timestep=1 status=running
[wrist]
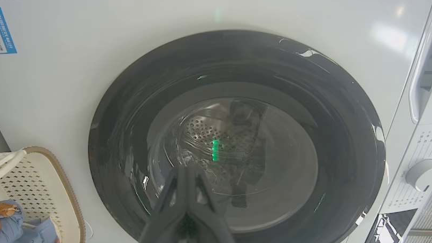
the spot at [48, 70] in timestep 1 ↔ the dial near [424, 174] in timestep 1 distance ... 600 millimeters
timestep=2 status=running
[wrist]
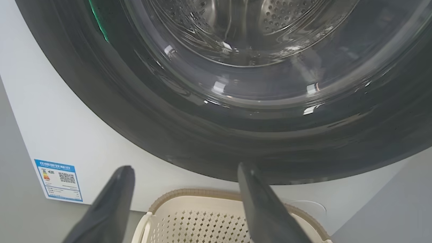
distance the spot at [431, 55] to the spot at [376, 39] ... 51 millimeters
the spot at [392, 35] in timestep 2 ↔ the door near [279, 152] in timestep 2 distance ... 172 millimeters
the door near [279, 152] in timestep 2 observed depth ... 339 millimeters
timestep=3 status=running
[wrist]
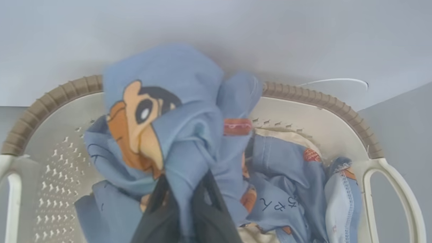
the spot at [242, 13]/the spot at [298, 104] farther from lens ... the spot at [298, 104]
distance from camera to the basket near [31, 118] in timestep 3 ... 158 millimeters
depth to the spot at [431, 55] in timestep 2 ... 267 millimeters
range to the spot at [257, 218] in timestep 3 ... 238 millimeters
